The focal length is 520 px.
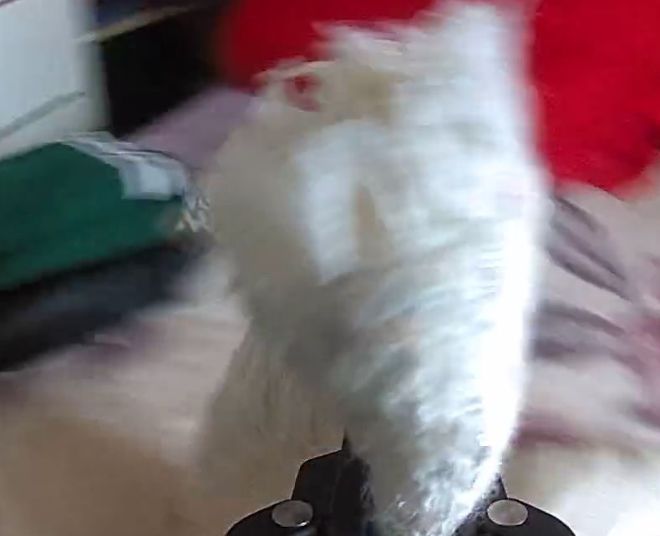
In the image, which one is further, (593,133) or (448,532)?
(593,133)

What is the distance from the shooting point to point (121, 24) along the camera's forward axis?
131.2cm

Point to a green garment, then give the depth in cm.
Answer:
[38, 221], 43.0 cm

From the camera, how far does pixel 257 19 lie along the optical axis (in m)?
0.909

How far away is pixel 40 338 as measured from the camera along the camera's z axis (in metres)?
0.413

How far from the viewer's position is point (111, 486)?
13.83 inches

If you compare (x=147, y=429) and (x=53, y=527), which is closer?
(x=53, y=527)

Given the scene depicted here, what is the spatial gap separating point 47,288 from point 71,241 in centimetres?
4.8

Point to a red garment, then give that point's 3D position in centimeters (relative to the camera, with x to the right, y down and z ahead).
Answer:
[584, 11], at (42.1, -44.6, 71.8)

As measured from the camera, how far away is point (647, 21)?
2.452 ft

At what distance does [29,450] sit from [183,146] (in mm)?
520

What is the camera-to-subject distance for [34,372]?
1.399 ft

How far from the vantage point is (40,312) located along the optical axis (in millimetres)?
413

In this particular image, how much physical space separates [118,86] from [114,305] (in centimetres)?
119.3

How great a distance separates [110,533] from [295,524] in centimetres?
33.0

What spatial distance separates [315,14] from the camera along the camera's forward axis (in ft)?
2.737

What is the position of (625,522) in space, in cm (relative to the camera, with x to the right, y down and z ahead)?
(21.0, 18.7, 29.4)

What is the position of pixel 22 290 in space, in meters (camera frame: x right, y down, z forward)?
(-0.284, 0.019, 0.409)

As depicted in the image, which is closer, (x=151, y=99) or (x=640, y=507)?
(x=640, y=507)
